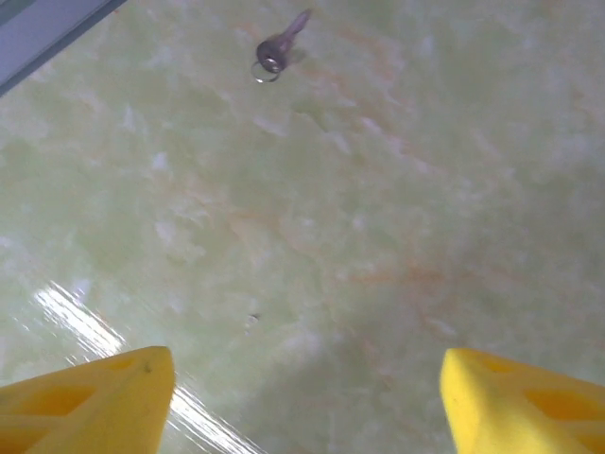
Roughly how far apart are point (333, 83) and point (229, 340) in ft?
0.590

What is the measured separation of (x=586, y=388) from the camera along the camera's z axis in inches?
2.72

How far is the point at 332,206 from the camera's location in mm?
250

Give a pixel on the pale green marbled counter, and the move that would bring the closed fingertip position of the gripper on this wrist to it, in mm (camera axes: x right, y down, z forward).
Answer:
(378, 236), offset (52, -23, 166)

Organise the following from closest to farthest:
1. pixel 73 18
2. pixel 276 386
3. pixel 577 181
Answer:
pixel 73 18, pixel 276 386, pixel 577 181

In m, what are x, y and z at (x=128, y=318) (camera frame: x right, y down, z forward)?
(-0.105, 0.055, 0.221)

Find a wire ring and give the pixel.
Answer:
(276, 49)

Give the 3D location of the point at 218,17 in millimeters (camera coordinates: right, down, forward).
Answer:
(-50, -124, 219)

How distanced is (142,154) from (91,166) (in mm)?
28

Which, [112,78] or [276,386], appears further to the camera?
[276,386]

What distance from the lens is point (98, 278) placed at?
21.5 centimetres

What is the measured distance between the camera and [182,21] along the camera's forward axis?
21.4cm

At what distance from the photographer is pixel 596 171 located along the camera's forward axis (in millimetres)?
311

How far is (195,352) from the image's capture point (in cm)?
23.4

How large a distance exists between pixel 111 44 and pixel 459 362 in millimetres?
229

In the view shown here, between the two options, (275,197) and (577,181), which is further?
(577,181)

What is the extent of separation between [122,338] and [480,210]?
26.4 centimetres

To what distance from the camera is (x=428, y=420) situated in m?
0.288

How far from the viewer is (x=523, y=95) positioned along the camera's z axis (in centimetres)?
28.3
